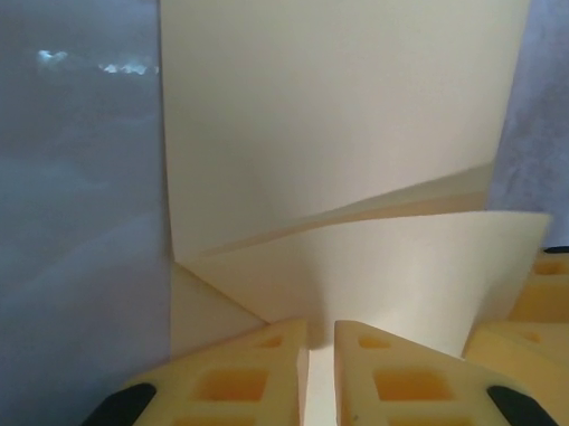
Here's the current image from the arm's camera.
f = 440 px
Question: How far do I need to slide sideways to line up with the paper at column 342, row 40, in cm?
Answer: 0.4 right

Question: Ignoring left-right and up-down, how far ahead of the fingers along the gripper's axis is the paper at column 342, row 40, in cm? Digits only.
Answer: 1.3

Question: For the paper at column 342, row 40, give the up-or-down offset from the gripper's boresight in the wrist image. Give it in cm.
Answer: 5.9 up

